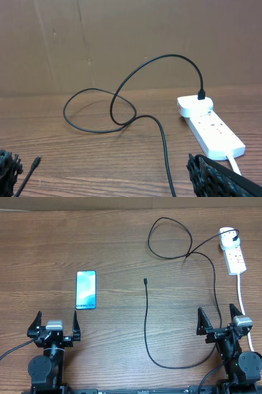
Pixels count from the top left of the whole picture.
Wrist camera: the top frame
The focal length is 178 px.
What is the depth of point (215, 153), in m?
0.30
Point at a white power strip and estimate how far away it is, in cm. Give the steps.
Location: (214, 131)
Opposite edges: (186, 96), (238, 168)
Span in the image = √((238 − 186)² + (168 − 96)²) = 89 px
True span ≈ 18.0 cm
Depth = focal length × true span / span in the image = 178 × 18.0 / 89 = 36.0 cm
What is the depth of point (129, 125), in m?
0.44
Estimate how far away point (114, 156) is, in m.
0.35
